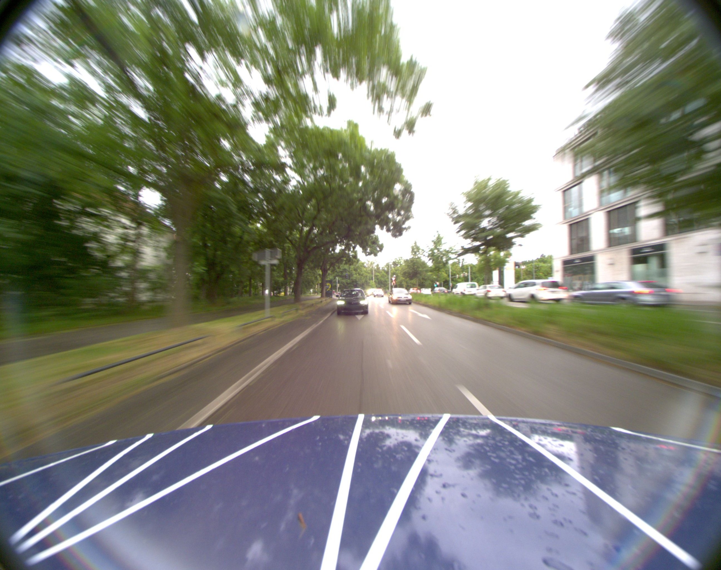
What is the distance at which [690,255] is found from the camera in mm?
16908

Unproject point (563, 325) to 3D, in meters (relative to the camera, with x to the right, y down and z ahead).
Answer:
(5.22, 0.98, 6.56)

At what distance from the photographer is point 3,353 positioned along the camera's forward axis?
18.2ft

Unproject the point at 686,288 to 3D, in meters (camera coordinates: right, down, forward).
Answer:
(21.98, 0.03, 17.17)

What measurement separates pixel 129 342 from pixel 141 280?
9.22 metres

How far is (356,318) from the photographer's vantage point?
13351 millimetres

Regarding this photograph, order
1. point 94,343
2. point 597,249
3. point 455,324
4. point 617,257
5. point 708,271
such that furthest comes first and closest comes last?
point 597,249
point 617,257
point 708,271
point 455,324
point 94,343

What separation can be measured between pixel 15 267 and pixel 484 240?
53.7ft

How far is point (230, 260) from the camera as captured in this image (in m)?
16.6

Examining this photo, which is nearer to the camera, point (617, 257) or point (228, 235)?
point (228, 235)

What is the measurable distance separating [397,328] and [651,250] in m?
23.2

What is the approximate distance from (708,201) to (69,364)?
1214cm

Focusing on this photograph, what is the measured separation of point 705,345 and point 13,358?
1372cm

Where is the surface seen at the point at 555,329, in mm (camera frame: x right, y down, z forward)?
(5718, 1247, 7498)

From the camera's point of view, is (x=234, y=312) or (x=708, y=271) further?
(x=708, y=271)

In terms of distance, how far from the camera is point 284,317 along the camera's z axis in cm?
1226

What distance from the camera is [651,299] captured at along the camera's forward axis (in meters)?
10.7

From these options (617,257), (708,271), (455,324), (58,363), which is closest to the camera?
(58,363)

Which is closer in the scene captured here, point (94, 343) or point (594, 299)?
point (94, 343)

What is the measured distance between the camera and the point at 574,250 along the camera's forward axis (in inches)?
1053

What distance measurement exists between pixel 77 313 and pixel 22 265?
6.94ft

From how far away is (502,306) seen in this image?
1123 centimetres

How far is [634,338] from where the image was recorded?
5.39 metres
